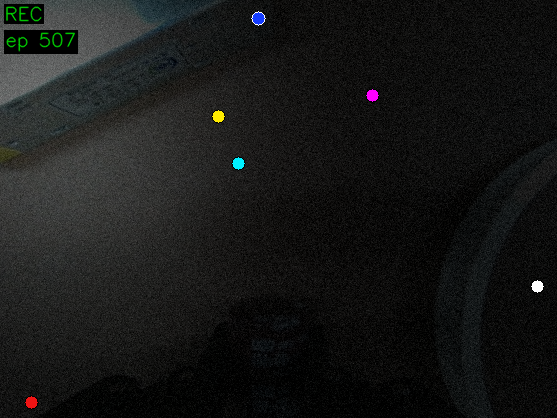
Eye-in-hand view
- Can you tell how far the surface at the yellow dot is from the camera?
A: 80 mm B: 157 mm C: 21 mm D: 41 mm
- B
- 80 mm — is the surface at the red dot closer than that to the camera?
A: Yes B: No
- B
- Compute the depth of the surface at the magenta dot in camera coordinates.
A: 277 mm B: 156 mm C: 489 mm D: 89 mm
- B
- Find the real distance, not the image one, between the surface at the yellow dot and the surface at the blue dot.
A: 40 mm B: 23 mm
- A
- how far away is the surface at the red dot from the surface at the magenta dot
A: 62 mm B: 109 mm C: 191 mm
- C
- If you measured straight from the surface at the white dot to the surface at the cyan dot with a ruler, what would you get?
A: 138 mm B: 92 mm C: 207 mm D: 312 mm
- A
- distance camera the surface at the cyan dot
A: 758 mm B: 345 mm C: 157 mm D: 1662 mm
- C
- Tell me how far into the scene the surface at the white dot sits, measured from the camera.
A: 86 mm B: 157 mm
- B
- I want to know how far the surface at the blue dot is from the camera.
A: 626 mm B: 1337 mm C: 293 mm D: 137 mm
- D
